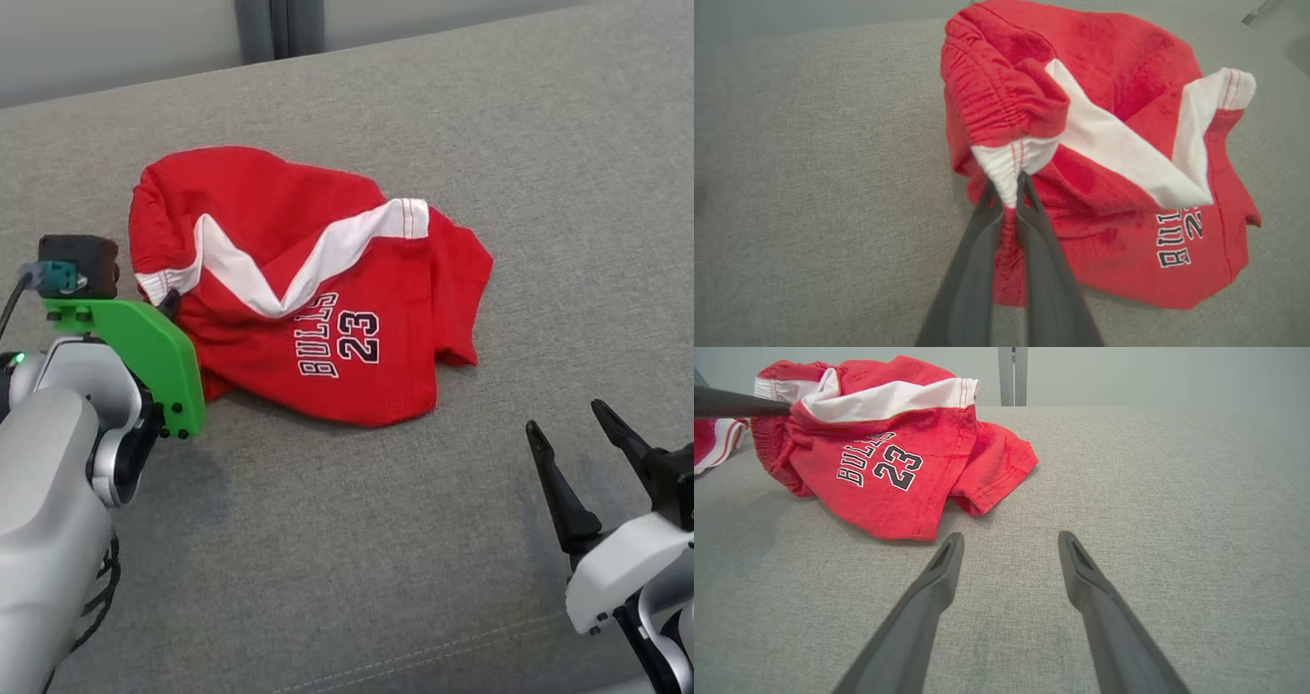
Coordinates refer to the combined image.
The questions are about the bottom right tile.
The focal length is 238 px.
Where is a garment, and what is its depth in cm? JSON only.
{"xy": [886, 444], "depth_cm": 21.2}
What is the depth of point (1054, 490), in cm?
22.8
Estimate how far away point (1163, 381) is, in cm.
62.3
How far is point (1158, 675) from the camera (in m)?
0.05
